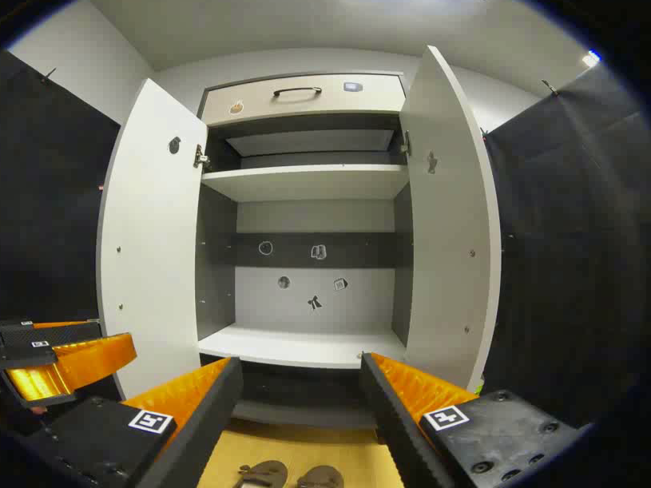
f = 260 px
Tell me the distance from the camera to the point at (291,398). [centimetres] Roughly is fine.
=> 57
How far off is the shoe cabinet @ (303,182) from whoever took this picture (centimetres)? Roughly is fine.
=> 62
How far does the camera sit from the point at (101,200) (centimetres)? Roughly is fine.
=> 27
